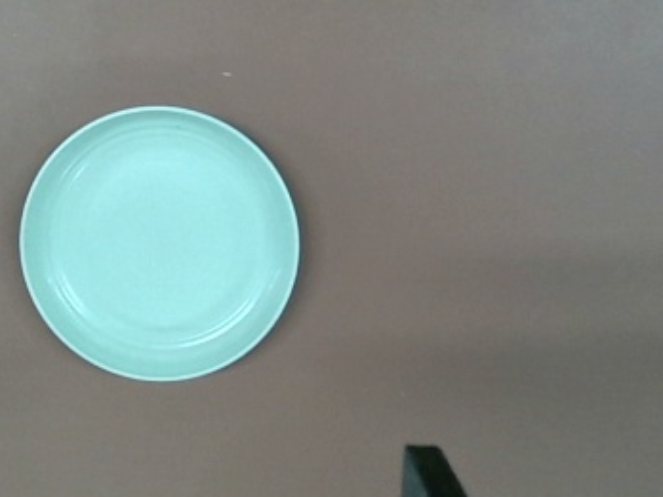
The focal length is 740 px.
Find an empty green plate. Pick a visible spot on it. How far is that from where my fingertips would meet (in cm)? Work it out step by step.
Where the fingertips would meet: pixel (192, 461), depth ≈ 16.4 cm
Empty green plate: pixel (162, 240), depth ≈ 54.2 cm
Ahead = object depth - fingertip depth = 54.2 - 16.4 = 37.8 cm
Right of the fingertips ≈ -4.7 cm
Down from the fingertips ≈ -2.5 cm
Distance = sqrt(ahead^2 + right^2 + down^2) = sqrt(37.8^2 + (-4.7)^2 + (-2.5)^2) = 38.2 cm
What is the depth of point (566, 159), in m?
0.53
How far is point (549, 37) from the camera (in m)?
0.52
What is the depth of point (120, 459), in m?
0.57
